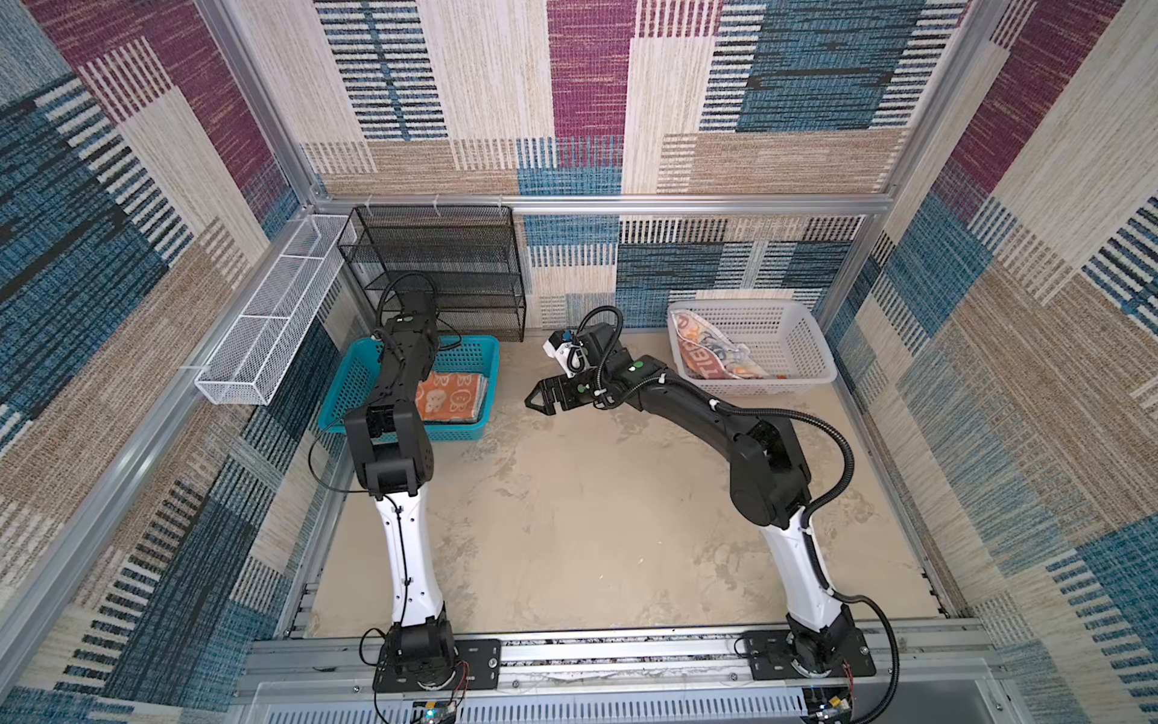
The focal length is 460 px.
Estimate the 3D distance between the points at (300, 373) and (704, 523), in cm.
85.6
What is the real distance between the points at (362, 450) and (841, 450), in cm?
59.7
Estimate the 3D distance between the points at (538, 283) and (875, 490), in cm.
87.9
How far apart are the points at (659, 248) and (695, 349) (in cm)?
25.9
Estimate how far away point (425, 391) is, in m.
1.061
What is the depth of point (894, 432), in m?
0.988
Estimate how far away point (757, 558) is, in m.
0.859
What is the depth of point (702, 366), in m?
1.083
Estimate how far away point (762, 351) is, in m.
1.170
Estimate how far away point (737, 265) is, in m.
1.122
